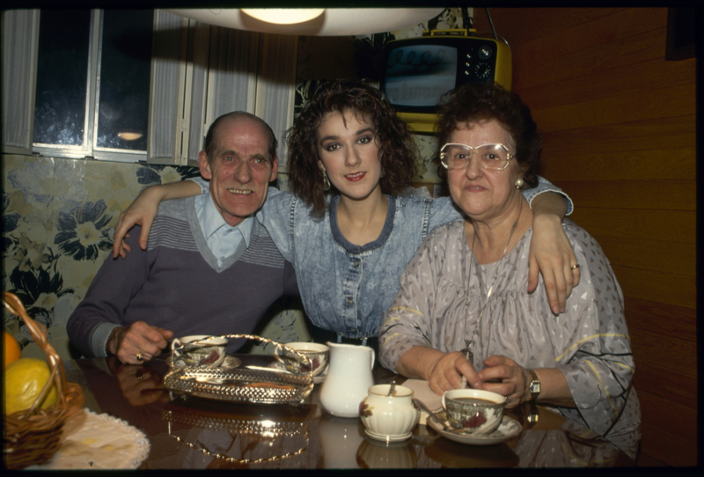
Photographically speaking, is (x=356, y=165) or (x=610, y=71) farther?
(x=610, y=71)

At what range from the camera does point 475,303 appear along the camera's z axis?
5.11ft

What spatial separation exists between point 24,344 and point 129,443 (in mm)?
2167

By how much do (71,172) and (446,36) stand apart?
214 centimetres

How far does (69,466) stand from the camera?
792mm

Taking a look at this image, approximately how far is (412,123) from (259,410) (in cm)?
218

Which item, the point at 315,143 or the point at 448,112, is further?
the point at 315,143

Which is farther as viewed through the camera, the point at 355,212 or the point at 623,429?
the point at 355,212

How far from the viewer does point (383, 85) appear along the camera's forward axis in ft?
9.61

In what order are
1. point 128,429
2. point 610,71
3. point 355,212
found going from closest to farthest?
point 128,429, point 355,212, point 610,71

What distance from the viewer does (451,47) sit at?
2.76 m

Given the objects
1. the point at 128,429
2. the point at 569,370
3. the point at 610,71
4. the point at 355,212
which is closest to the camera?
the point at 128,429

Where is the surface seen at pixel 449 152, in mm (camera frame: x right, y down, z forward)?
(313, -277, 1604)

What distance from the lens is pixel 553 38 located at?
8.97ft

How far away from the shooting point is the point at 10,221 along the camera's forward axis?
2.48 m

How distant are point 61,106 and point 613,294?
2711 millimetres

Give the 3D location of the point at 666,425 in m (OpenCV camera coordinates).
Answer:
(1.34, 0.79, 2.12)

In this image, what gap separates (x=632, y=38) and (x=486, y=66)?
2.31ft

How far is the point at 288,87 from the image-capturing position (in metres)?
3.03

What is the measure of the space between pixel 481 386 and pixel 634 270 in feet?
4.91

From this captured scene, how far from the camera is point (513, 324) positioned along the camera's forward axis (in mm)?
1472

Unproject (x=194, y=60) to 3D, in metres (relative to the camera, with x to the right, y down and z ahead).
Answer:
(-0.88, -1.00, 2.80)

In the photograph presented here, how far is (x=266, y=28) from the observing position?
125cm
